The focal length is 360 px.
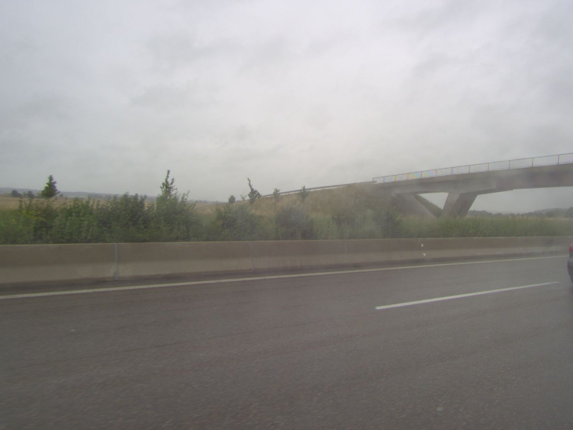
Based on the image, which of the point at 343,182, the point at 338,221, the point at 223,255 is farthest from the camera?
the point at 343,182

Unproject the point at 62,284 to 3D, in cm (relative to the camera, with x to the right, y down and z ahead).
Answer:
(-496, 147, 800)

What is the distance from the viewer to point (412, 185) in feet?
181

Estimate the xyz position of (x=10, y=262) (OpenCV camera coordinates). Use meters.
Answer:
(-5.79, 0.96, 7.59)

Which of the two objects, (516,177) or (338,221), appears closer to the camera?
(338,221)

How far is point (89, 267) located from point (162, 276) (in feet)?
5.38

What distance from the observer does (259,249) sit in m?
10.5

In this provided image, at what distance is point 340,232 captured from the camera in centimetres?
1262

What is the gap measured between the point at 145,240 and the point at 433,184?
164ft

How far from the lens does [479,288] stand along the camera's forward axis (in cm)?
769

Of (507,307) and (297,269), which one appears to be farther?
(297,269)

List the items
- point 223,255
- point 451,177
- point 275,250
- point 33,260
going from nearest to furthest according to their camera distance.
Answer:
point 33,260 < point 223,255 < point 275,250 < point 451,177

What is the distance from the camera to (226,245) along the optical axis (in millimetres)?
9994

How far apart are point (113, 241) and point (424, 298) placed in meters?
7.03

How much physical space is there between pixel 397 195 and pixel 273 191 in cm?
2442

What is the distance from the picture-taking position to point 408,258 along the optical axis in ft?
44.0

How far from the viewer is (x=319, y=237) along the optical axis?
40.3 ft

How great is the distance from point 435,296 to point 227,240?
18.5ft

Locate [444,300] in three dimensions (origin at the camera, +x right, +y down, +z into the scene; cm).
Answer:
(274, 143, 621)

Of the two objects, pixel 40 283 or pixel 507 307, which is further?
pixel 40 283

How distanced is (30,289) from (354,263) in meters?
8.99

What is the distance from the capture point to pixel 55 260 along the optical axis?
8.06 m

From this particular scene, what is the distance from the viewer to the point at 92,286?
294 inches
